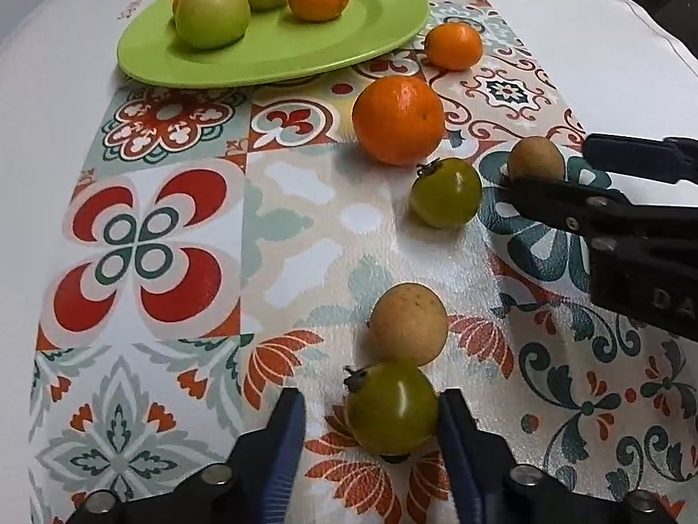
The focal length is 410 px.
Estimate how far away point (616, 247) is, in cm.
8.9
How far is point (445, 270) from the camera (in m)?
0.156
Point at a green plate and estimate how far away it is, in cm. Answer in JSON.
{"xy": [383, 14], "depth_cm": 22.7}
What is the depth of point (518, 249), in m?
0.162
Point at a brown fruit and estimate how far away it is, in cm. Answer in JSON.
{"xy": [409, 316], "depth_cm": 12.2}
